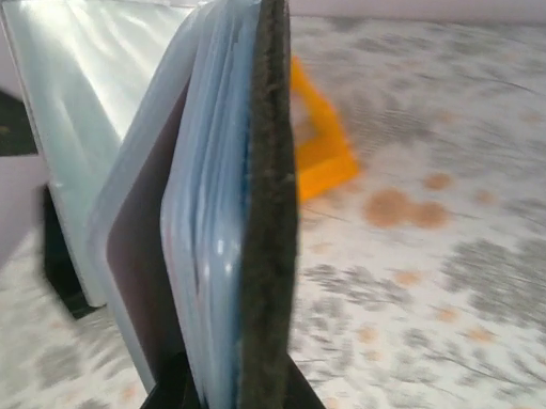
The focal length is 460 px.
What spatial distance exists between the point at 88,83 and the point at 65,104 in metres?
0.011

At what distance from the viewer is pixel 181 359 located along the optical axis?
0.082 m

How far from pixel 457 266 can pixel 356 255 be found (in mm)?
90

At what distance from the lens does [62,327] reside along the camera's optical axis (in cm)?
53.9

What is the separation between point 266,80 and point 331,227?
1.385 feet

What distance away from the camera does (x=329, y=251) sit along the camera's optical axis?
0.470 meters

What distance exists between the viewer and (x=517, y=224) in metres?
0.422

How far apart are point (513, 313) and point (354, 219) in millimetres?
163

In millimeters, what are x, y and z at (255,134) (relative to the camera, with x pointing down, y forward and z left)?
(-10, 63, 2)

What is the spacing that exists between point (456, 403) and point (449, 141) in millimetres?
255

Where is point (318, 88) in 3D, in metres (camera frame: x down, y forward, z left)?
(-0.149, 0.598, -0.057)

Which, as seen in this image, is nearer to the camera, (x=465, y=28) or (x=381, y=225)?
(x=381, y=225)

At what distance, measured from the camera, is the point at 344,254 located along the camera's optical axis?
463 mm

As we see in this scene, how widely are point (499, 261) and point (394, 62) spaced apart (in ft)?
0.918

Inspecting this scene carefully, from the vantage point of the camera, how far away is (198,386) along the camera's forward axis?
0.072m

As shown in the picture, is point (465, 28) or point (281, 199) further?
point (465, 28)

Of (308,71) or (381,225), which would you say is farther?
(308,71)

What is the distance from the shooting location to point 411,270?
0.431 m

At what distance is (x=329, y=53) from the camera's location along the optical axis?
625mm

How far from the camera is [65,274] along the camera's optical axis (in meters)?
0.516

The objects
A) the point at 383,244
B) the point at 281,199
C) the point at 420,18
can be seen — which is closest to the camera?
the point at 281,199

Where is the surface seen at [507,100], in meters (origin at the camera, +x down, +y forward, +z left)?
(-0.105, 0.492, -0.237)

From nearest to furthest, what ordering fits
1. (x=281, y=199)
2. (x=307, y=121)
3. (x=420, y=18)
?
(x=281, y=199), (x=307, y=121), (x=420, y=18)
